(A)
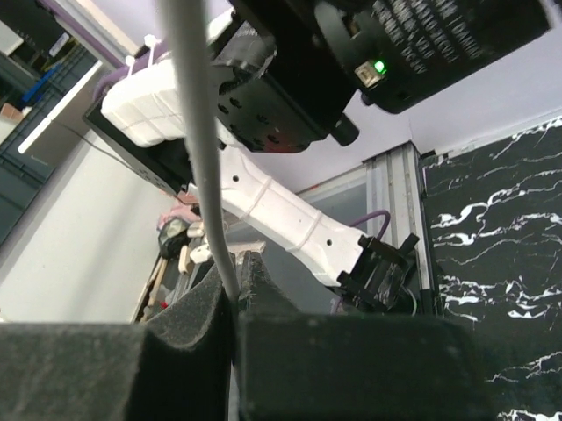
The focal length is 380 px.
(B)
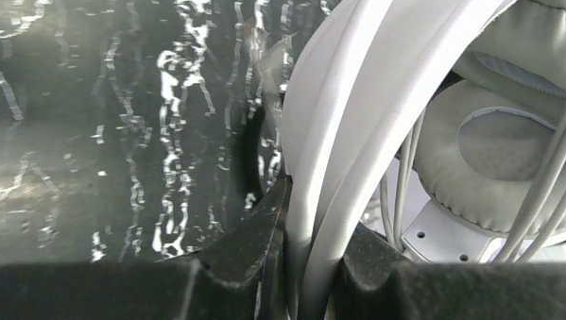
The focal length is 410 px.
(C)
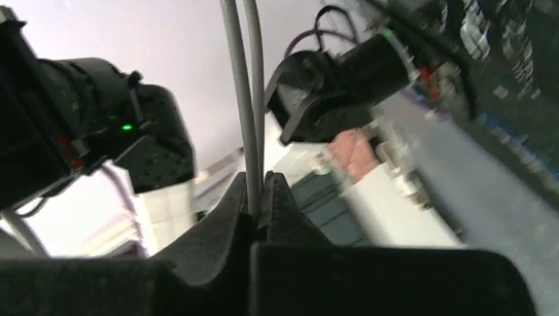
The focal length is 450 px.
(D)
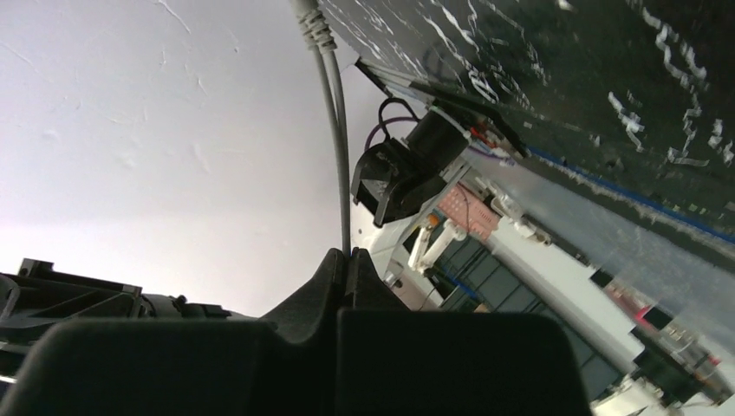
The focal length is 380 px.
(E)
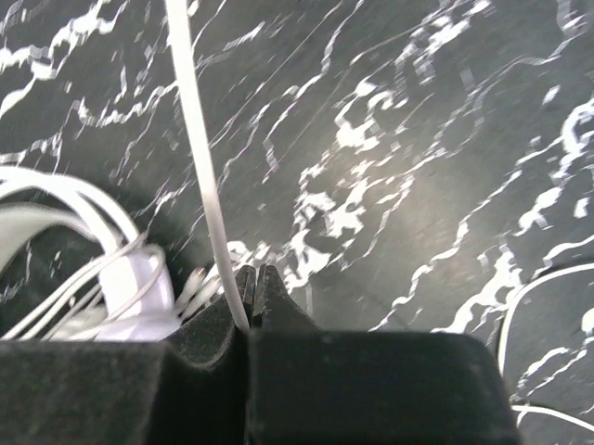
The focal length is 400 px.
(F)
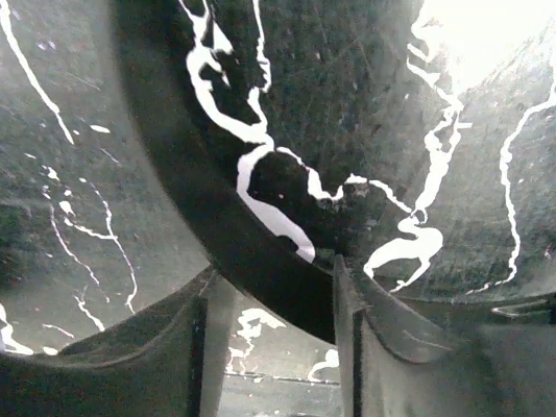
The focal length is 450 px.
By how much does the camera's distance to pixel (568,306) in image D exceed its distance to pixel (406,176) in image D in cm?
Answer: That's about 179 centimeters.
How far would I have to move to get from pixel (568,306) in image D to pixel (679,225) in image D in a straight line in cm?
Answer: I get 226 centimeters.
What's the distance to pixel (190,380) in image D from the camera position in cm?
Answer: Roughly 3 centimeters.
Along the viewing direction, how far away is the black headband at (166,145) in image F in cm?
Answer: It's roughly 12 centimeters from the lens.
